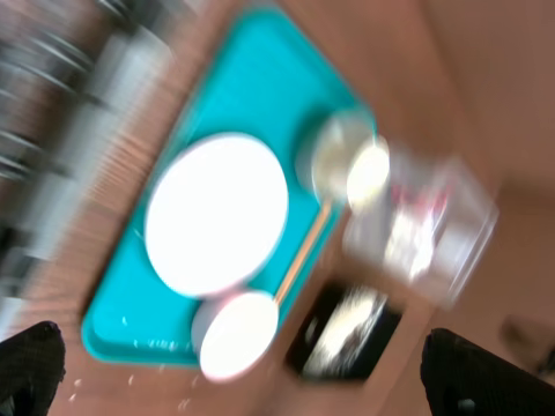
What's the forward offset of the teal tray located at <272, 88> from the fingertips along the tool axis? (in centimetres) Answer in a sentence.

The axial distance from the jaws to the teal tray located at <272, 88> is 37.3 cm.

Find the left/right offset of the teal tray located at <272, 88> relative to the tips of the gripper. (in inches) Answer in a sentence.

Taken left-right from the claw, the teal tray located at <272, 88> is located 1.3 in right.

